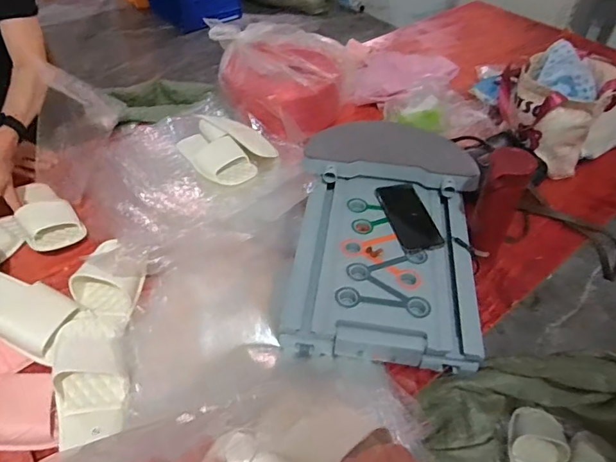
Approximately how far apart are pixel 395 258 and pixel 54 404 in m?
0.560

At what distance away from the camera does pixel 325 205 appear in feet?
2.951

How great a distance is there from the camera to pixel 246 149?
105.7 cm

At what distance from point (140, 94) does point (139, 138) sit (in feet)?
1.603

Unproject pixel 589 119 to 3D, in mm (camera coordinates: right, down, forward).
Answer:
(596, -237, 976)

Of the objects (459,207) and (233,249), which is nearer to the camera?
(233,249)

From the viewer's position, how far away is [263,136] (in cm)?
112.6

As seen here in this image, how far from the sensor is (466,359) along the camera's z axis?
690mm

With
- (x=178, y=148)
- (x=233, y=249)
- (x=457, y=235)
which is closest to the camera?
(x=233, y=249)

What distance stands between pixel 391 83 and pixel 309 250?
801 millimetres

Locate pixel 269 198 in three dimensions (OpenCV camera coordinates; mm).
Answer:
(-75, -64, 907)

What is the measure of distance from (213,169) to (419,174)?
443mm

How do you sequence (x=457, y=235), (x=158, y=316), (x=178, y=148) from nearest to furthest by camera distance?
1. (x=158, y=316)
2. (x=457, y=235)
3. (x=178, y=148)

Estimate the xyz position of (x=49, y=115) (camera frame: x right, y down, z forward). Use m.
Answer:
(-0.602, -0.269, 1.075)

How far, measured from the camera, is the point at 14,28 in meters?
1.007

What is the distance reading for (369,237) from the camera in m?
0.842

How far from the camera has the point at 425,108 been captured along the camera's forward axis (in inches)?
45.88

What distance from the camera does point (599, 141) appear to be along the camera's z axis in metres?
1.278

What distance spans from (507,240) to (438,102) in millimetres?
416

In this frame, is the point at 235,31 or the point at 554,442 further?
the point at 235,31

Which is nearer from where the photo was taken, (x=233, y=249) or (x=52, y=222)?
(x=233, y=249)

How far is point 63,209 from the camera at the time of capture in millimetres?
921

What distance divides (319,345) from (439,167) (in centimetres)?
52.2
